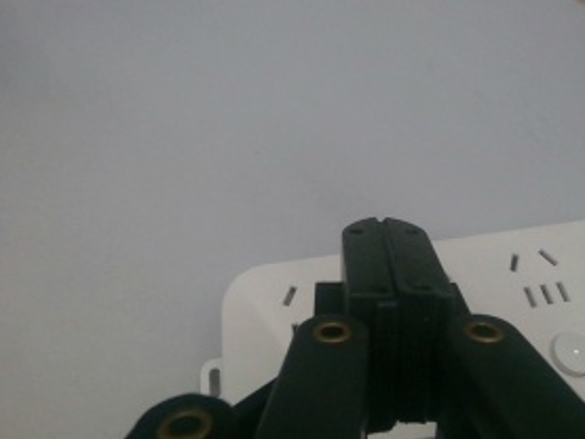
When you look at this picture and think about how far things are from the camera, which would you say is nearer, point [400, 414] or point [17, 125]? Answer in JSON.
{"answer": "point [400, 414]"}
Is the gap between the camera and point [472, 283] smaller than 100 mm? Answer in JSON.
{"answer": false}
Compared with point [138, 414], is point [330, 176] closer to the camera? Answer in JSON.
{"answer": false}
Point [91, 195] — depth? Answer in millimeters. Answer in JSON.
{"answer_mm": 228}
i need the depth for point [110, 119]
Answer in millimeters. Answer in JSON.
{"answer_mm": 256}
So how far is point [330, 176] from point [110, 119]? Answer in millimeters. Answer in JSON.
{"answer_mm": 124}
